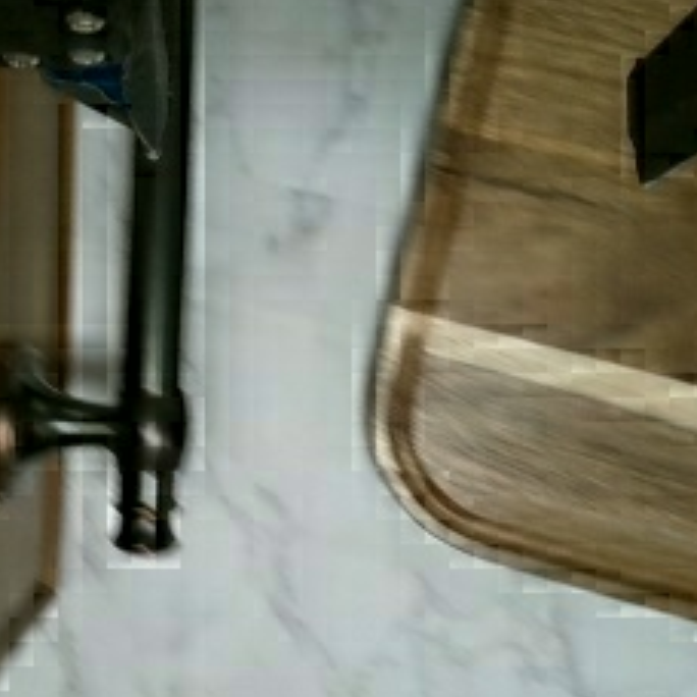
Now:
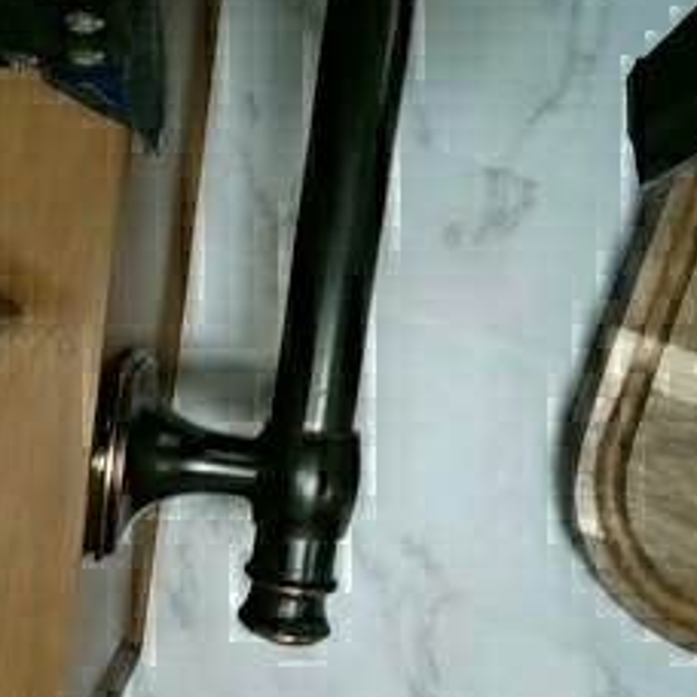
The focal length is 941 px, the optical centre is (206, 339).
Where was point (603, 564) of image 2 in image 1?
[402, 491]
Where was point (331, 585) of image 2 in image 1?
[172, 504]
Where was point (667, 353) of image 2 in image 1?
[431, 323]
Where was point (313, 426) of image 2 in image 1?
[147, 388]
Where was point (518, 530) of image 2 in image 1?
[342, 471]
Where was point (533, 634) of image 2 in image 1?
[361, 552]
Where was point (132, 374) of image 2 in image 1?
[15, 359]
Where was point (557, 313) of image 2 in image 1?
[356, 300]
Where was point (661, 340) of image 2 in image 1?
[424, 314]
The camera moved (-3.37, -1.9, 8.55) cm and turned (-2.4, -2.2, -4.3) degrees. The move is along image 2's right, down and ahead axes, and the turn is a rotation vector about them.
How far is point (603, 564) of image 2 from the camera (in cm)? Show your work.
Same point in image 1: (402, 491)
Lens distortion: small
Without the rotation = (402, 491) rotated by (2.4, 2.2, 4.3) degrees = (428, 468)
Parallax in x = 428 − 603 = -175 px
Pixels from centre = 428 − 206 = 222 px
Depth = (focal length × move right − pixels from centre × move ahead) ÷ parallax = (941 × (-3.37) − 222 × 8.55) ÷ (-175) = (-3171.17 − 1898.1) ÷ (-175) = -5069.27 ÷ (-175) = 29.0 cm
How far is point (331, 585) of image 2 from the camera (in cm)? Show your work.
Same point in image 1: (172, 504)
Lens distortion: small
Without the rotation = (172, 504) rotated by (2.4, 2.2, 4.3) degrees = (198, 462)
Parallax in x = 198 − 331 = -133 px
Pixels from centre = 198 − 206 = -8 px
Depth = (focal length × move right − pixels from centre × move ahead) ÷ parallax = (941 × (-3.37) − (-8) × 8.55) ÷ (-133) = (-3171.17 − (-68.4)) ÷ (-133) = -3102.77 ÷ (-133) = 23.3 cm
